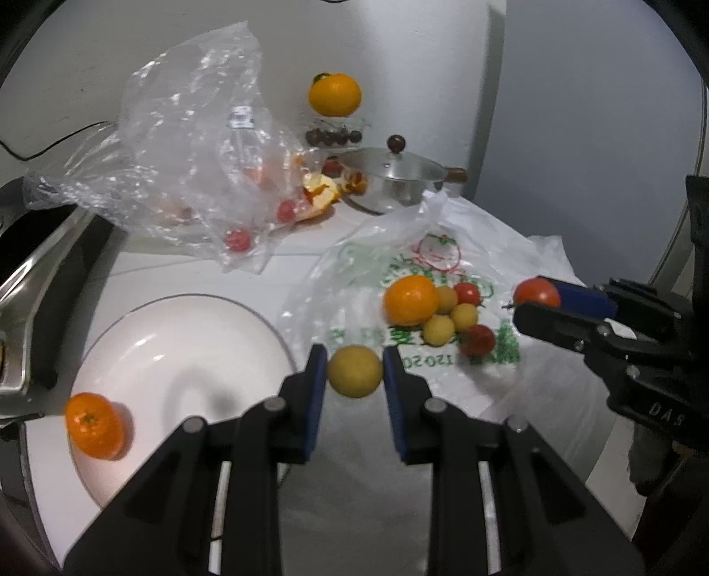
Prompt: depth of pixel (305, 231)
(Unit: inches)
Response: 13.1 in

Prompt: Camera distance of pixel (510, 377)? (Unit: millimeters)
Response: 185 mm

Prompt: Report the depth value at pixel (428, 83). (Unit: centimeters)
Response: 56.0 cm

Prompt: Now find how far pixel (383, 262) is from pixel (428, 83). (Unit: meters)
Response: 0.630 m

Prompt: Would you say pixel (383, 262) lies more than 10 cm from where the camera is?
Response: Yes

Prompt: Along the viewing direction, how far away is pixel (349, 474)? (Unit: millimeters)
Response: 129 mm

